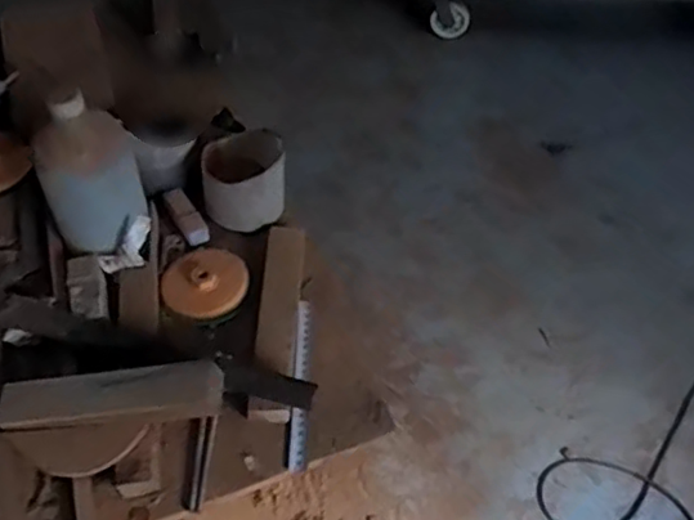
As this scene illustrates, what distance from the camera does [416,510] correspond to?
139.8 centimetres

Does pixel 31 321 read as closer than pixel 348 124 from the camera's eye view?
Yes

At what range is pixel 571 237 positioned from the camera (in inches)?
74.30

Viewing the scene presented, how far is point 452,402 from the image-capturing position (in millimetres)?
1547

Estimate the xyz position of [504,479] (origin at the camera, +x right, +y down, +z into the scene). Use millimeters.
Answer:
(301, 420, 1430)

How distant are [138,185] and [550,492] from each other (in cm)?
97.9

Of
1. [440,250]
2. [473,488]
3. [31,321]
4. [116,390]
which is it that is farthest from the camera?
[440,250]

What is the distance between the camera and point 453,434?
150.4 centimetres

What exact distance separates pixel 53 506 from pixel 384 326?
99.1 cm

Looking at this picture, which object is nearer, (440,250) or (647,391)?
(647,391)

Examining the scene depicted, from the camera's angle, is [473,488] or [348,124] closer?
[473,488]

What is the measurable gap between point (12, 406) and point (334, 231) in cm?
108.5

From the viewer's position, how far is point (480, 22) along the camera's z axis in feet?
7.71

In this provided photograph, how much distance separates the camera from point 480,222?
1937 millimetres

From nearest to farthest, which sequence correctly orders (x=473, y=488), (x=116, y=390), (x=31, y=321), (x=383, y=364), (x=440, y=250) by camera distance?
1. (x=116, y=390)
2. (x=31, y=321)
3. (x=473, y=488)
4. (x=383, y=364)
5. (x=440, y=250)

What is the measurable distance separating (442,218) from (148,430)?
4.271ft

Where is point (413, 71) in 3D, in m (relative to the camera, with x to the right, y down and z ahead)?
(0.200, -0.560, 2.234)

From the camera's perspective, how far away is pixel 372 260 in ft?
5.64

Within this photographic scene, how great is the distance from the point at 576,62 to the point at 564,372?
115.2 centimetres

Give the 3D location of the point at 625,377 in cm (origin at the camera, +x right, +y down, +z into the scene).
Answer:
(59.2, 25.1, 157.7)

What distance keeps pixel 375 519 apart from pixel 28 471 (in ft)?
2.68

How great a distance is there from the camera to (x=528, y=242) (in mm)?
1892

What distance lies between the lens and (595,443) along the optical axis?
1.47m
